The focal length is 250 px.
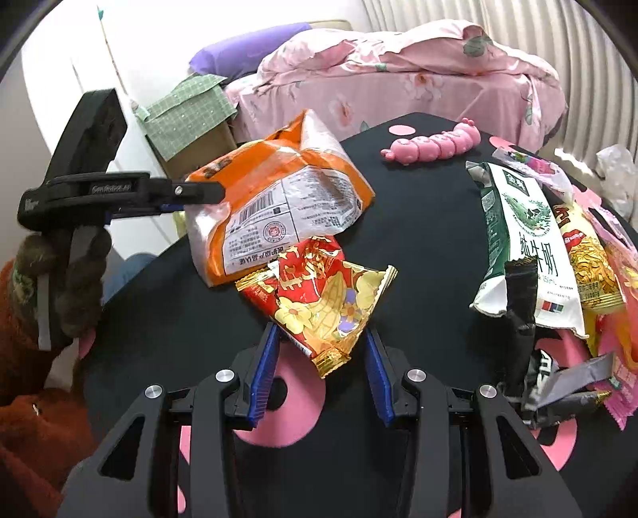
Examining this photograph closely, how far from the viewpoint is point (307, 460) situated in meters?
0.089

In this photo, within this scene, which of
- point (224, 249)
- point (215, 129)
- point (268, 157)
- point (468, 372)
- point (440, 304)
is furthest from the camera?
point (215, 129)

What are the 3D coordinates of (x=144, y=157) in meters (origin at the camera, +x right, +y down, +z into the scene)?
(-0.918, -0.577, 0.956)

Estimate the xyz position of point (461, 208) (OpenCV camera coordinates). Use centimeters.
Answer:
(12.0, -5.0, 18.0)

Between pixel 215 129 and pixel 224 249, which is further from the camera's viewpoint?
pixel 215 129

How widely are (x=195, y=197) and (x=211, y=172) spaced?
35 mm

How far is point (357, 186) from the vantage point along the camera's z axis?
0.184m

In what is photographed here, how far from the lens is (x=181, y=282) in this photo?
0.578ft

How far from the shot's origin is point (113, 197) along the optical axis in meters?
0.104

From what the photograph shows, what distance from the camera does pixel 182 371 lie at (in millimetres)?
127

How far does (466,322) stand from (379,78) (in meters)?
0.594

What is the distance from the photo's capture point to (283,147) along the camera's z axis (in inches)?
7.46

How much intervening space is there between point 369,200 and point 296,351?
13.2 centimetres

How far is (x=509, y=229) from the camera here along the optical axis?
11.4cm

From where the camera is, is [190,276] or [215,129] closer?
[190,276]

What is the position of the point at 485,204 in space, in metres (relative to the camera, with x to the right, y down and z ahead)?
(0.142, -0.054, 0.172)

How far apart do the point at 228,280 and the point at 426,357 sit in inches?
5.32

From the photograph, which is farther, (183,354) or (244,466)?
(183,354)

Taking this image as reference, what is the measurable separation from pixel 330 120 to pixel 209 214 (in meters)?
0.719

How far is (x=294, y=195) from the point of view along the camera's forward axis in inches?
6.64

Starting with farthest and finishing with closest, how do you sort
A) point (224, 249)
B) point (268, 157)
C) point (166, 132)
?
point (166, 132) → point (268, 157) → point (224, 249)

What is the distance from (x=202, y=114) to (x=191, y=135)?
16.8cm

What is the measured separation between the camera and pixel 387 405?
68 mm
